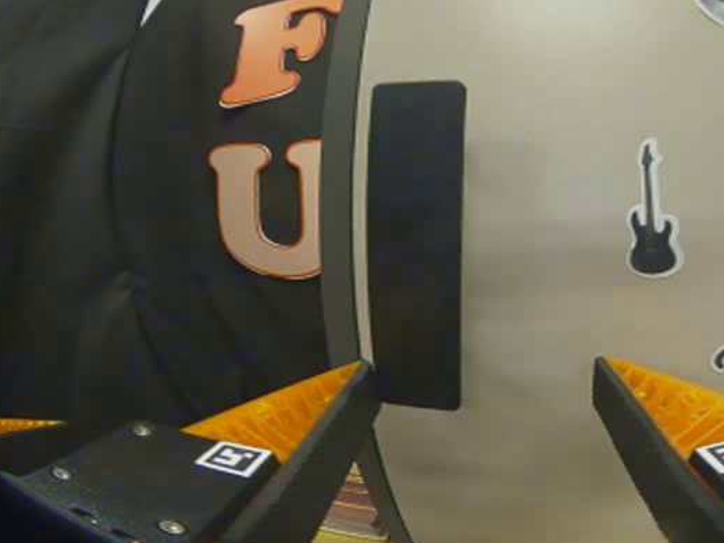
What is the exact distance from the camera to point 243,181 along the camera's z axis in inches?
31.80

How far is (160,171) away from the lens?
32.61 inches

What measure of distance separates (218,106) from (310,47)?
24.1 centimetres

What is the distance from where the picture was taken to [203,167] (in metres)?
0.834

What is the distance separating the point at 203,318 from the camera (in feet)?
3.005

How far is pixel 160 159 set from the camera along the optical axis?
0.821 meters

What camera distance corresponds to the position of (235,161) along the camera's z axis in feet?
2.638

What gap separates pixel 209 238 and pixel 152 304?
25.5 cm

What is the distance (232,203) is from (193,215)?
0.117 metres

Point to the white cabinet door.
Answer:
(702,145)

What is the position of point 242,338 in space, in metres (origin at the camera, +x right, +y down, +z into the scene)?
(-0.278, 0.173, 0.905)

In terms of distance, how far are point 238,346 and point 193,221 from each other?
1.050 ft

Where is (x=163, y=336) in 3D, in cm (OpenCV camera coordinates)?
(-50.8, 19.5, 92.7)

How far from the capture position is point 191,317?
0.917 metres

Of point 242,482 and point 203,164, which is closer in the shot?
point 242,482

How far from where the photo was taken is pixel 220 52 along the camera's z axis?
0.768 m
